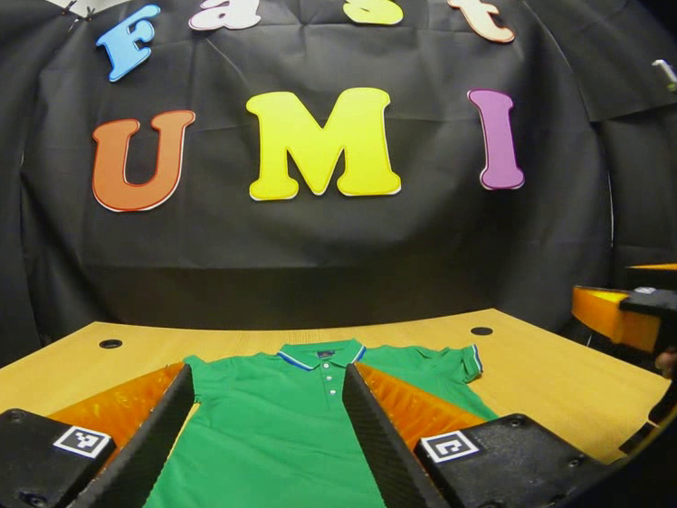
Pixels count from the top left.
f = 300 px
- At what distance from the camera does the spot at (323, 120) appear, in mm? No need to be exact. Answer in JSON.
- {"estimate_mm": 576}
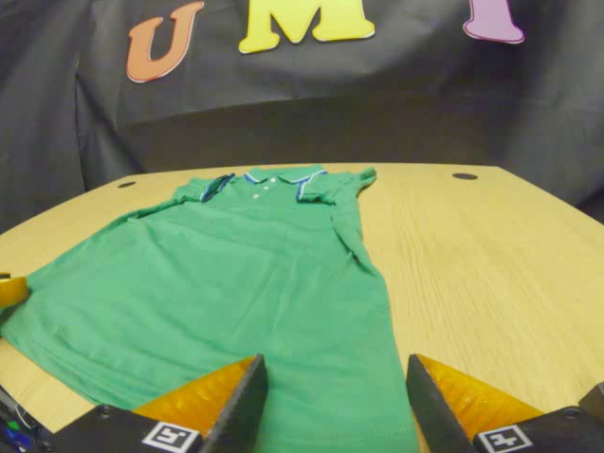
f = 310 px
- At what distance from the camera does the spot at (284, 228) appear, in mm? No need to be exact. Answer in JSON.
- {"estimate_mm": 376}
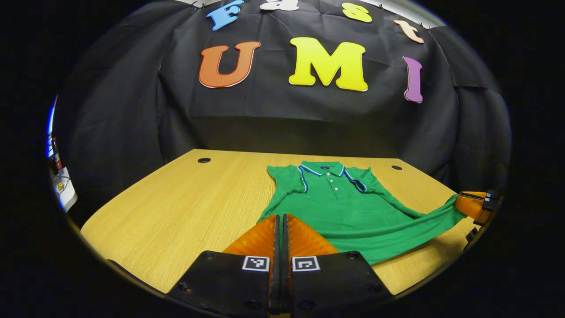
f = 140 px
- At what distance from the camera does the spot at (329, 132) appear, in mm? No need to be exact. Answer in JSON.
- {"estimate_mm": 538}
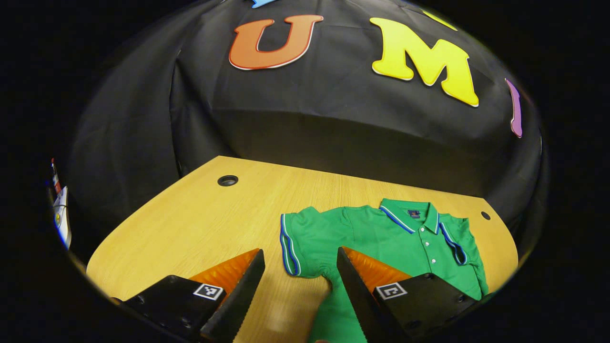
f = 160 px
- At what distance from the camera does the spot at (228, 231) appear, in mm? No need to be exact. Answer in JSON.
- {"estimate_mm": 206}
